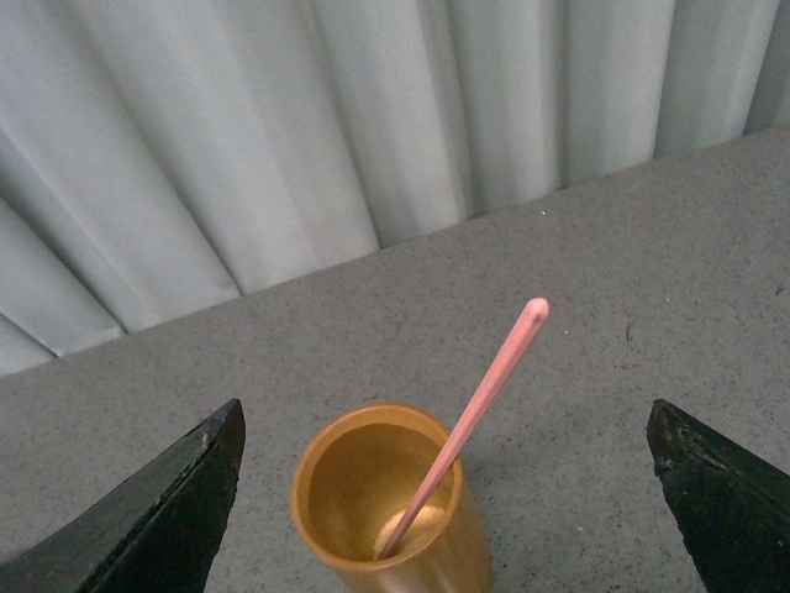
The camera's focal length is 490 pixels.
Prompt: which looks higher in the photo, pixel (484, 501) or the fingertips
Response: the fingertips

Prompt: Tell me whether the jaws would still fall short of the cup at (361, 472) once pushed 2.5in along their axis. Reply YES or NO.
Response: YES

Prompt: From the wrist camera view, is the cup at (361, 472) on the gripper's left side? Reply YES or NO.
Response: YES

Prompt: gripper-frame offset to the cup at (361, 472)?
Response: 1.1in to the left, 6.0in down, 4.6in forward

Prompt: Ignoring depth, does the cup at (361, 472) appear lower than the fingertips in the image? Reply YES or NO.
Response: YES

